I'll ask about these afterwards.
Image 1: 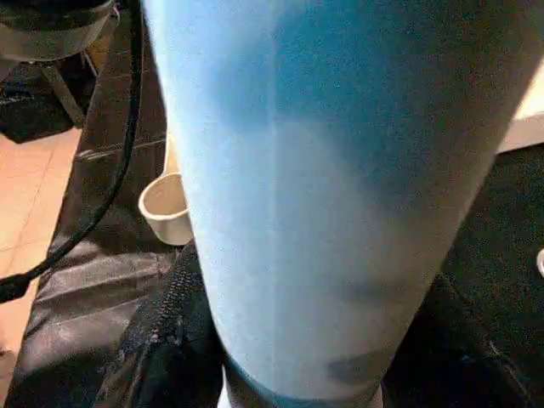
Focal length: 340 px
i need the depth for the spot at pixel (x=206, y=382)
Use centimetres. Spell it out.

Seven centimetres.

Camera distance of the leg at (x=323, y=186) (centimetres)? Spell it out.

Four centimetres.

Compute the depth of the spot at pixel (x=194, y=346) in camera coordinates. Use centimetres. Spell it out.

Seven centimetres.

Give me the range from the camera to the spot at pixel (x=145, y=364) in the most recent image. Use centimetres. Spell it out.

Six centimetres.

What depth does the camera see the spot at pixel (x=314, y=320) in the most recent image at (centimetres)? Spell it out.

Six centimetres.

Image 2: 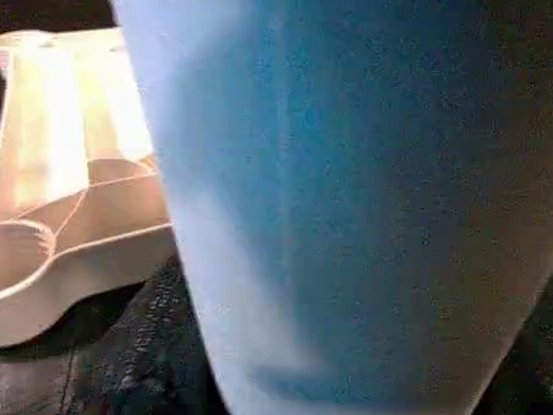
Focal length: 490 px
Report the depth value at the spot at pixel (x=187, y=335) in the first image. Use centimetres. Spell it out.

Seven centimetres.

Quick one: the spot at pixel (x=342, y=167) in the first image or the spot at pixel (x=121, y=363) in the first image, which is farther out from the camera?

The spot at pixel (x=121, y=363) in the first image.

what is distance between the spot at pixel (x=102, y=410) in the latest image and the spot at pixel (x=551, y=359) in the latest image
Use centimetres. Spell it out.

Six centimetres.

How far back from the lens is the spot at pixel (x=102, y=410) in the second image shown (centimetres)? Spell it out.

Six centimetres.

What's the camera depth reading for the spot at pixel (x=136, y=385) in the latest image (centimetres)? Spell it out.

Six centimetres.

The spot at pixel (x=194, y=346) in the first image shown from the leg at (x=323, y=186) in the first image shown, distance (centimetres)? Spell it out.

Five centimetres.

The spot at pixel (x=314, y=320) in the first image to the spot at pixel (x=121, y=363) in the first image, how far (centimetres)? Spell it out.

Four centimetres.

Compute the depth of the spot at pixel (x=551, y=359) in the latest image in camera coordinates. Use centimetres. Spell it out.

Seven centimetres.

